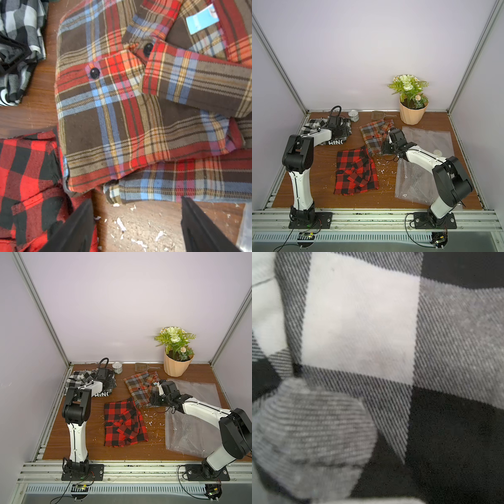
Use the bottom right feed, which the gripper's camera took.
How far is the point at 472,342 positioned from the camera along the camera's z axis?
99mm

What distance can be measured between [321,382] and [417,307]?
0.147 feet

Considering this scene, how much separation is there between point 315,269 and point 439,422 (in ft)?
0.234

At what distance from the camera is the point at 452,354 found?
10.0 centimetres

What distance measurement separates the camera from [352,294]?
0.100 meters

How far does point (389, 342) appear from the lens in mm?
100

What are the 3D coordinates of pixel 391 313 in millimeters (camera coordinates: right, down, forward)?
(6, -23, 100)

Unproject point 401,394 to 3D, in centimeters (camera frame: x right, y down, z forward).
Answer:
(0.9, 0.6, 10.3)

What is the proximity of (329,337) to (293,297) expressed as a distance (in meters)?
0.019

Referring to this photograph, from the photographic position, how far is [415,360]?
10.2 cm

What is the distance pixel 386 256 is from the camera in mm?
103

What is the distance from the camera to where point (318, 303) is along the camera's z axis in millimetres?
100

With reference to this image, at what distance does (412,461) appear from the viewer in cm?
9.8

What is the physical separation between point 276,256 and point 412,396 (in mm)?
71

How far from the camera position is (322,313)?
0.325ft

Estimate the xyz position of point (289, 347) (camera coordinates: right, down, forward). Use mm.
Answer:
(-31, -10, 99)
